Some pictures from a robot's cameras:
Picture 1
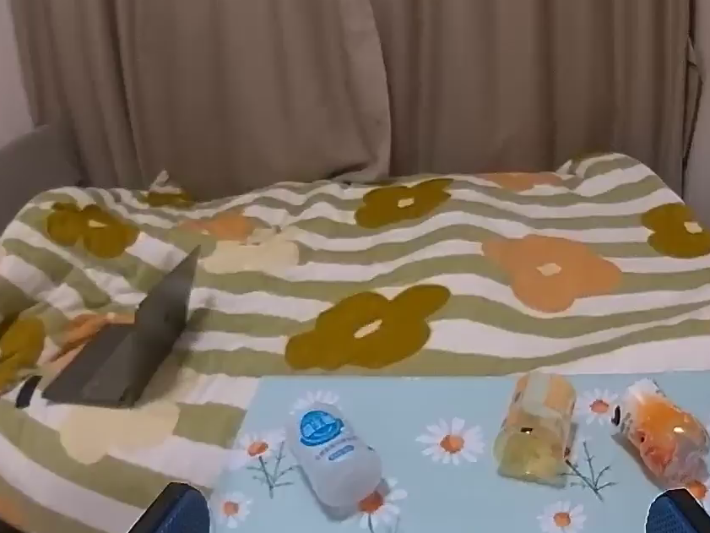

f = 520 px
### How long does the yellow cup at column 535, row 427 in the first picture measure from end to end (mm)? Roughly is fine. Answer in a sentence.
In the real world, the longest dimension of the yellow cup at column 535, row 427 in the first picture is about 98 mm.

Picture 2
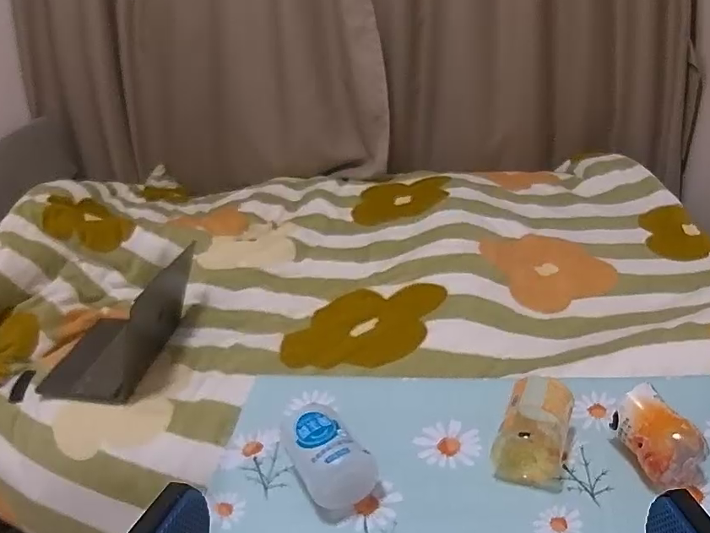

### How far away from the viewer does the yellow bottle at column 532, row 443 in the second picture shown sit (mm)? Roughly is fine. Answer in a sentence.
The yellow bottle at column 532, row 443 in the second picture shown is at a depth of 405 mm.

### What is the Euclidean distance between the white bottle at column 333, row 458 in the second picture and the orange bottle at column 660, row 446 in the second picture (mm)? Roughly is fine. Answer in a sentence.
The direct distance between the white bottle at column 333, row 458 in the second picture and the orange bottle at column 660, row 446 in the second picture works out to 268 mm.

